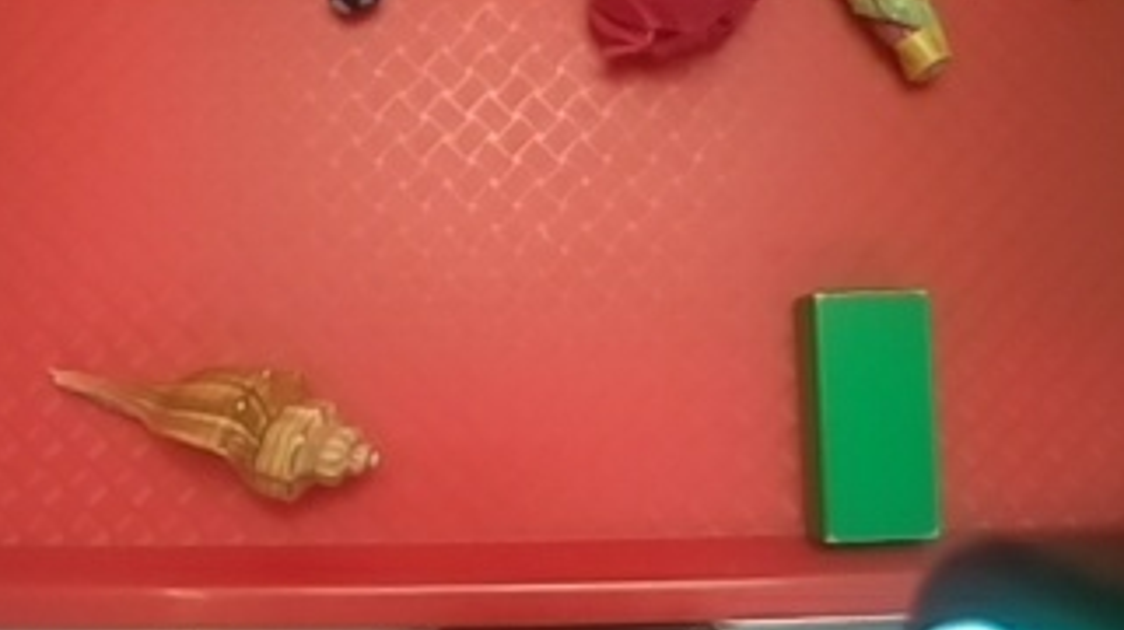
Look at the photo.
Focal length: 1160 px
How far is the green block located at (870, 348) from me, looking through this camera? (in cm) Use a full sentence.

From where the picture was taken, the green block located at (870, 348) is about 28.5 centimeters away.

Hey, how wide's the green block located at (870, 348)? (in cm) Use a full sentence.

Edge to edge, the green block located at (870, 348) spans 3.1 centimeters.

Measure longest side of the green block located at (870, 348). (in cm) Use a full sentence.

The actual length of the green block located at (870, 348) is close to 6.1 centimeters.

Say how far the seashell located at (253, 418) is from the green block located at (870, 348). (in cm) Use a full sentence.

The vector from the seashell located at (253, 418) to the green block located at (870, 348) has a length of 15.2 centimeters.

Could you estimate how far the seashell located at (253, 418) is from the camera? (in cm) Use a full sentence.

The z-distance from the camera to the seashell located at (253, 418) is 27.9 centimeters.

